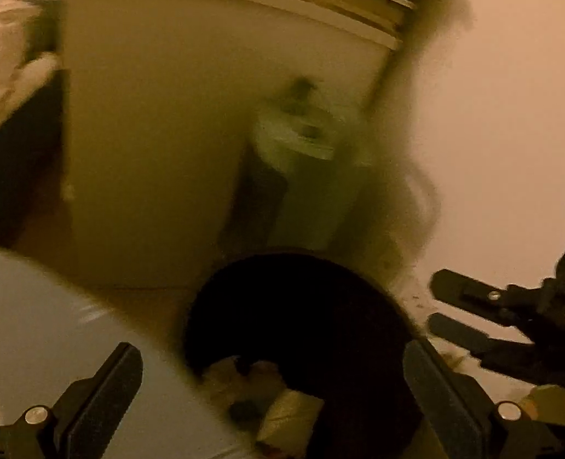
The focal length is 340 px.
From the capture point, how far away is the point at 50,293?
192 millimetres

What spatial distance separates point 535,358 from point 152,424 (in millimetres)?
268

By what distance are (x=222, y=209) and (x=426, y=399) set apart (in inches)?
26.61

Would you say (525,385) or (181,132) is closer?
(525,385)

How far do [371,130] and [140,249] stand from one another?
23.26 inches

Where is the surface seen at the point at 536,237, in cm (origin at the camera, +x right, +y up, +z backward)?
(31.9, -0.5, -33.5)

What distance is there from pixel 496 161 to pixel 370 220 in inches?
11.75

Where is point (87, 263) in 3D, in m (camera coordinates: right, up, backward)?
(-0.495, -0.079, -0.752)

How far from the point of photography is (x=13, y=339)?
0.513 feet

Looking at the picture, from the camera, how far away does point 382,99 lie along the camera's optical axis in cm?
63.5

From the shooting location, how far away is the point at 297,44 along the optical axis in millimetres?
521

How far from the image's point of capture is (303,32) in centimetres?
50.8

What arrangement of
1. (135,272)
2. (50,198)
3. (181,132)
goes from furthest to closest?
1. (50,198)
2. (135,272)
3. (181,132)

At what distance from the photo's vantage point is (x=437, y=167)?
504 mm

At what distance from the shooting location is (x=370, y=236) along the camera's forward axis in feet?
2.134

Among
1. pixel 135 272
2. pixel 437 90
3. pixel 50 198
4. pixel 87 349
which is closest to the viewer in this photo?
pixel 87 349

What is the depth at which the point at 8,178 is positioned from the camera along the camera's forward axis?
0.682 metres

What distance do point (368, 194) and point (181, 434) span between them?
589 mm

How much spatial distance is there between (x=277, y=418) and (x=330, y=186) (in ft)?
1.145

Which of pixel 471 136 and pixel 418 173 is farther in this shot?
pixel 418 173

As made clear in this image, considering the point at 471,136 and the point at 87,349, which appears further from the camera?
the point at 471,136

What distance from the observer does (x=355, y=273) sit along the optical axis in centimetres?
40.5

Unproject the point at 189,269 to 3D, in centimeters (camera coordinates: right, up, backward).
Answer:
(-24.1, -10.1, -84.5)
